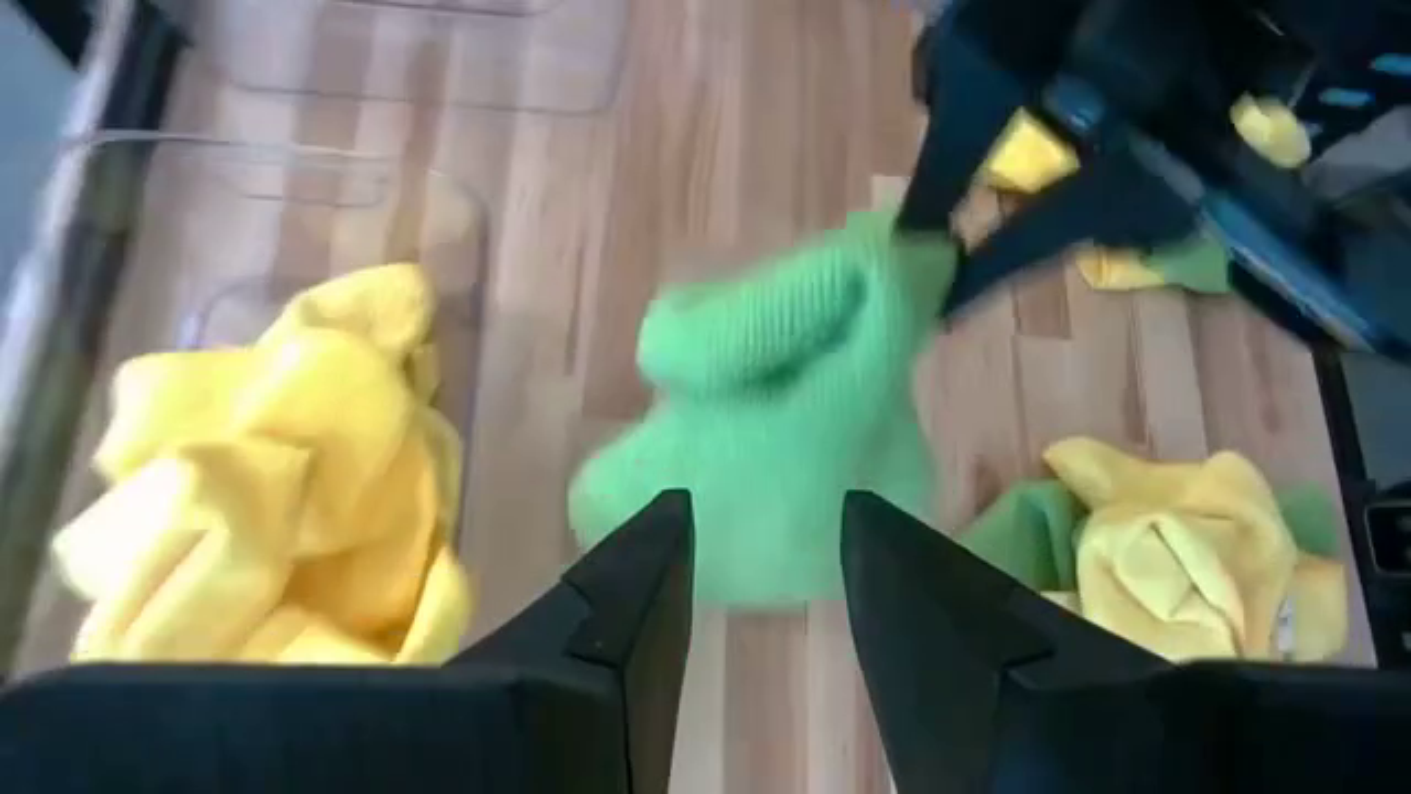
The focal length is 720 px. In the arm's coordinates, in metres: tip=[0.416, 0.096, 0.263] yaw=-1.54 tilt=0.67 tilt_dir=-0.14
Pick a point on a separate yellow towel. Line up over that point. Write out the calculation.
Separate yellow towel: pixel (256, 552)
Going straight down, the gripper lands at: (662, 600)
Gap right in the picture ~ -0.154 m
Gap up in the picture ~ 0.011 m
Picture right, in the arm's axes = (cos(yaw), sin(yaw)) = (cos(-1.54), sin(-1.54)) = (0.031, -1.000)
Picture up, in the arm's axes = (-sin(yaw), cos(yaw)) = (1.000, 0.031)
Move = gap right * picture right + gap up * picture up = -0.154 * (0.031, -1.000) + 0.011 * (1.000, 0.031) = (0.006, 0.154) m
New position = tip + move = (0.416, 0.096) + (0.006, 0.154) = (0.422, 0.250) m
Distance to move = sqrt(0.006**2 + 0.154**2) = 0.154 m
Lined up already (within 0.02 m)? 0.154 >= 0.02, so no
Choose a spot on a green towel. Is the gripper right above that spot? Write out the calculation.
Green towel: pixel (777, 351)
Going straight down, the gripper lands at: (662, 600)
Gap right in the picture ~ 0.011 m
Gap up in the picture ~ 0.047 m
Picture right, in the arm's axes = (cos(yaw), sin(yaw)) = (cos(-1.54), sin(-1.54)) = (0.031, -1.000)
Picture up, in the arm's axes = (-sin(yaw), cos(yaw)) = (1.000, 0.031)
Move = gap right * picture right + gap up * picture up = 0.011 * (0.031, -1.000) + 0.047 * (1.000, 0.031) = (0.047, -0.010) m
New position = tip + move = (0.416, 0.096) + (0.047, -0.010) = (0.463, 0.086) m
Distance to move = sqrt(0.047**2 + (-0.010)**2) = 0.048 m
Lined up (within 0.02 m)? 0.048 >= 0.02, so no
